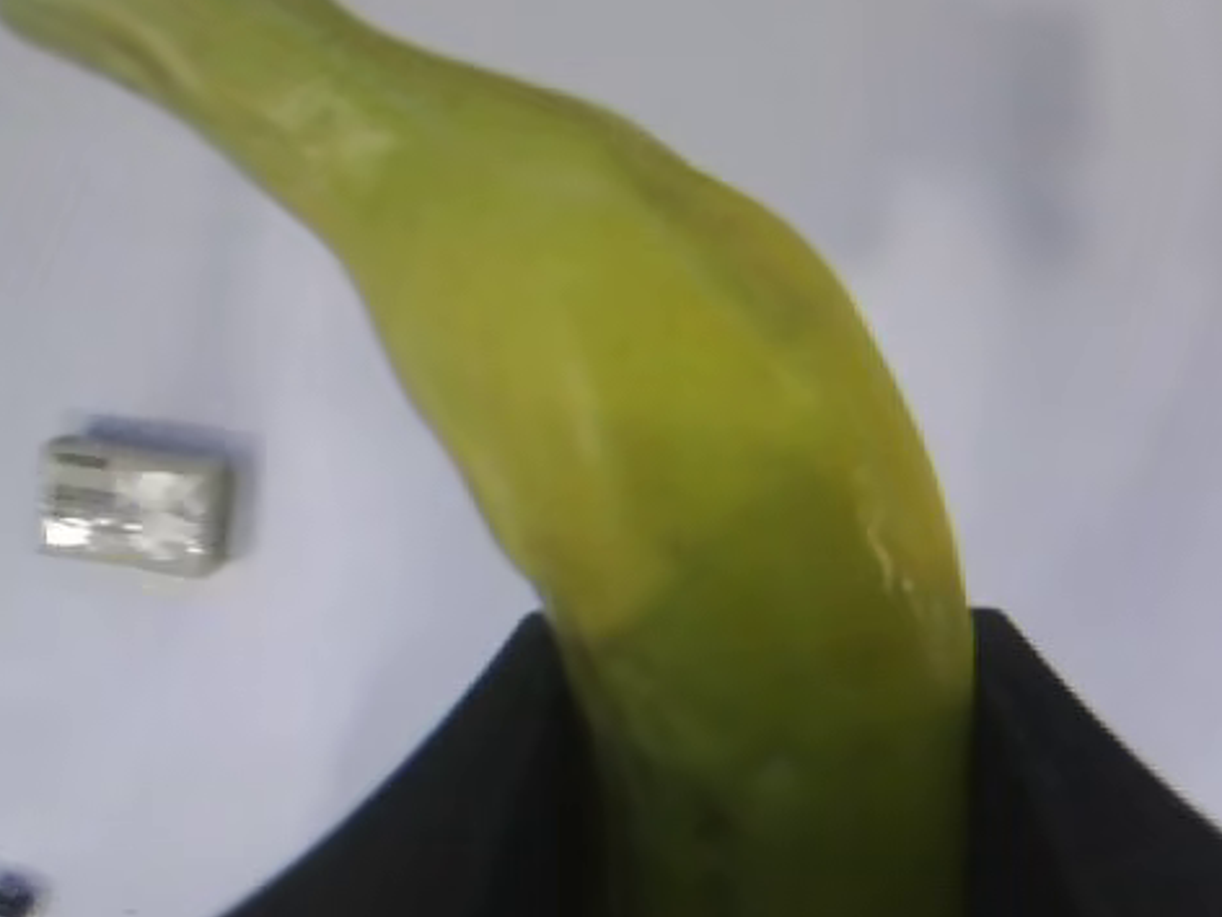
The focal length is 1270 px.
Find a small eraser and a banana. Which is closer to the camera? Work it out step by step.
Small eraser: at (117, 506), depth ≈ 25.7 cm
Banana: at (651, 384), depth ≈ 8.7 cm
Compare the depths: 8.7 < 25.7
Closer to the camera: banana
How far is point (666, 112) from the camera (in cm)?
24.5
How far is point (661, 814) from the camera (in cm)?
9.2
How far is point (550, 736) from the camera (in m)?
0.10
